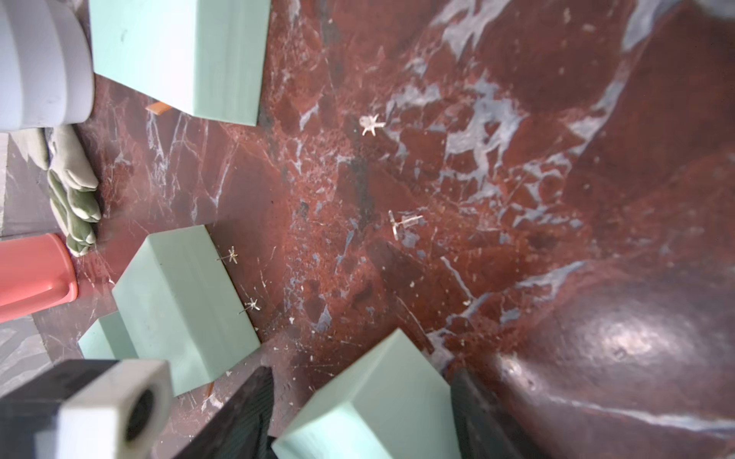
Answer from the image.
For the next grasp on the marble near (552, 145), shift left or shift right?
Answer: right
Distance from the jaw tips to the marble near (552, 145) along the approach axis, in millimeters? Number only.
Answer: 26
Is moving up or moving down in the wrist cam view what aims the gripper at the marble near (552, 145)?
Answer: up
